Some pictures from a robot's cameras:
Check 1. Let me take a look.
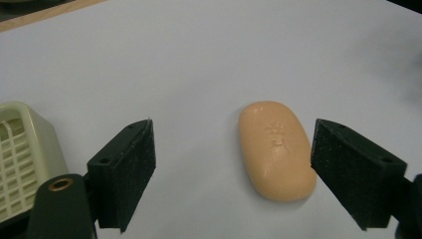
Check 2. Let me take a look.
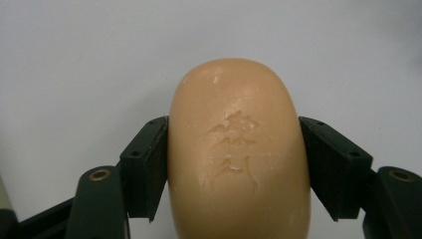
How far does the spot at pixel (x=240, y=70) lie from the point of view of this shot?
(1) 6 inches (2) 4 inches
2
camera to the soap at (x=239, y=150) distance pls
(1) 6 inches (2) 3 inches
2
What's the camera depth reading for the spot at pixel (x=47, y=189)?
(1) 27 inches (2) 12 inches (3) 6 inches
3
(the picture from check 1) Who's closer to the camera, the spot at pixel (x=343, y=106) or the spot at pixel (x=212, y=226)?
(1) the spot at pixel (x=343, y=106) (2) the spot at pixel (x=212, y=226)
2
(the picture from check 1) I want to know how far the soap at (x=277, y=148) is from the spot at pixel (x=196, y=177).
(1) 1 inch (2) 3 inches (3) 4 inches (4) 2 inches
2
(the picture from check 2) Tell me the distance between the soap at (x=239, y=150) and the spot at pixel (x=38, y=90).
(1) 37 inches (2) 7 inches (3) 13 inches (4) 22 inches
2
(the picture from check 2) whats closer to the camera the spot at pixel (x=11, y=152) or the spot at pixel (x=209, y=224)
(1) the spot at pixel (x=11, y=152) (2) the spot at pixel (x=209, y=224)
2
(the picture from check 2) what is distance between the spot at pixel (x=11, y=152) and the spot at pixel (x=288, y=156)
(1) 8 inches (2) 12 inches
1
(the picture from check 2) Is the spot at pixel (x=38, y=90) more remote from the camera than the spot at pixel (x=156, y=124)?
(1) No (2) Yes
2
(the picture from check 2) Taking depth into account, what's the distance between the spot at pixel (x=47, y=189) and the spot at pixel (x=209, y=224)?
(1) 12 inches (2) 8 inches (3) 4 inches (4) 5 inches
4
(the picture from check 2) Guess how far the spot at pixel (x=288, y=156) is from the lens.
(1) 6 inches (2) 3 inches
2
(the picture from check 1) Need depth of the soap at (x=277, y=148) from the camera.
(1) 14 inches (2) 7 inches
2
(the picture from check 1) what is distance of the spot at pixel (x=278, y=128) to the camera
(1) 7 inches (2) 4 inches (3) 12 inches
1
